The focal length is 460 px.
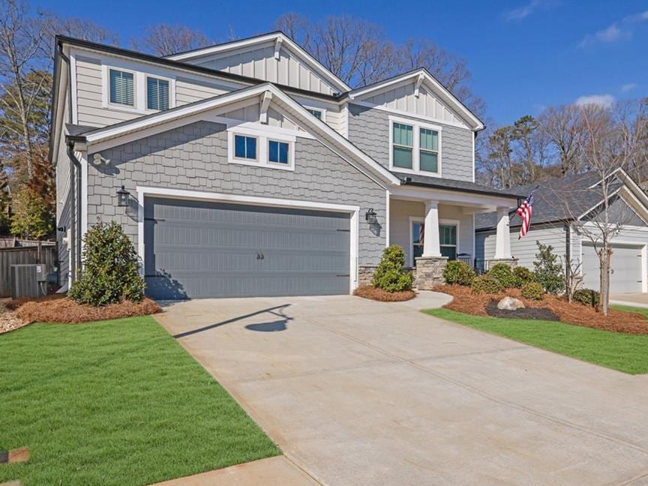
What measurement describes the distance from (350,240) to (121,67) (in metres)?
7.47

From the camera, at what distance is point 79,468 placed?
3209 mm

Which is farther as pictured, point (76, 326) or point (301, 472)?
point (76, 326)

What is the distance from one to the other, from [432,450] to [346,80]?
29798 mm

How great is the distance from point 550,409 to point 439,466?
1982 mm

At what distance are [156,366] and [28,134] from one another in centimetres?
2973

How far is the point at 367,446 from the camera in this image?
3.78 m

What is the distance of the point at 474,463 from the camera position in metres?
3.51

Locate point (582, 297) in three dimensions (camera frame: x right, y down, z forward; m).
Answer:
(6.82, 1.43, 11.99)

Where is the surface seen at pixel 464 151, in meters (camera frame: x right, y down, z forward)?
(5.24, -3.42, 17.02)

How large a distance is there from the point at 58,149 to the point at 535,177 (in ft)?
113

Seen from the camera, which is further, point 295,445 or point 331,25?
point 331,25

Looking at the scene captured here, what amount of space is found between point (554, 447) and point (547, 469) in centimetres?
48

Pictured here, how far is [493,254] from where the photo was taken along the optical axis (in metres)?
20.7

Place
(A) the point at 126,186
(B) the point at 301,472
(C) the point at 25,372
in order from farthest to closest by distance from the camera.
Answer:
(A) the point at 126,186
(C) the point at 25,372
(B) the point at 301,472

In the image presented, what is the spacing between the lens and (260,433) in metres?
3.92

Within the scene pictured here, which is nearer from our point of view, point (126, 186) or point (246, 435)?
point (246, 435)

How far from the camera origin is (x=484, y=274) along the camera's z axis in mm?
13854

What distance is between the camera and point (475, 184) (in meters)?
16.8

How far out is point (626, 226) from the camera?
744 inches

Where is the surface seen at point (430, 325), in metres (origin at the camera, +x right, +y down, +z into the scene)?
(2.10, 1.62, 9.04)

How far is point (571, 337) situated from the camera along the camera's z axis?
8.42 metres

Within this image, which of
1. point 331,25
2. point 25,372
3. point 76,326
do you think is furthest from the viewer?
point 331,25
